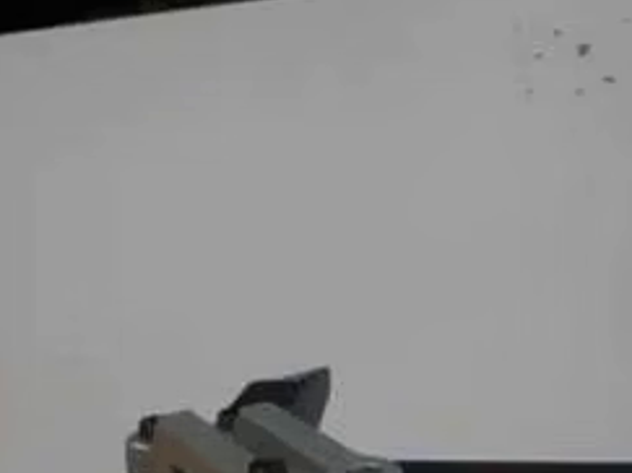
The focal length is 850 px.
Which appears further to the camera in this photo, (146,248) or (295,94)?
(295,94)

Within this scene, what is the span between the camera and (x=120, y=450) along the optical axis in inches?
14.42

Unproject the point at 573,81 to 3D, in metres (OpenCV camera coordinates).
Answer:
(0.155, -0.093, 0.494)

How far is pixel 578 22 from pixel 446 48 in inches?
3.64

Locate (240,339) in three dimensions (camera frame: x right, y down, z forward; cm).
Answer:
(-3.2, 4.5, 39.8)

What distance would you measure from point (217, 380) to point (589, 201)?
19.3cm

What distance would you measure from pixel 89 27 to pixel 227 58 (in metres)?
0.154

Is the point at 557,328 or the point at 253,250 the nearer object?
the point at 557,328

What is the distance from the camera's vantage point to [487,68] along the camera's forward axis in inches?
20.78

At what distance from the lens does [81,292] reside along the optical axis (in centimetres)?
45.3

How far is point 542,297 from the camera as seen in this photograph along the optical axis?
36.9cm

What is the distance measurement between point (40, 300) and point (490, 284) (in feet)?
0.739

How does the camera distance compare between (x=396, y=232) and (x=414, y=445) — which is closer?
(x=414, y=445)

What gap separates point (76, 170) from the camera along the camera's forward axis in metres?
0.548

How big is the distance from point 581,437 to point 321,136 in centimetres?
26.1

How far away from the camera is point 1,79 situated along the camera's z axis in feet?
2.210

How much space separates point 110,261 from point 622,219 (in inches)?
10.31

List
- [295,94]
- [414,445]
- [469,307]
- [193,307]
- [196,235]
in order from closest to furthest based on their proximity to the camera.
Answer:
[414,445]
[469,307]
[193,307]
[196,235]
[295,94]

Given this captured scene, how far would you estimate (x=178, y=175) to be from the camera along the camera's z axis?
1.693ft

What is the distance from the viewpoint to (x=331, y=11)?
25.31 inches

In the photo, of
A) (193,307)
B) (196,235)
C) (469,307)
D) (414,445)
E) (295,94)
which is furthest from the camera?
(295,94)

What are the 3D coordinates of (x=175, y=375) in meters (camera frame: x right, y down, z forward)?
(-0.058, 0.060, 0.392)

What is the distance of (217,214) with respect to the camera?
1.563ft
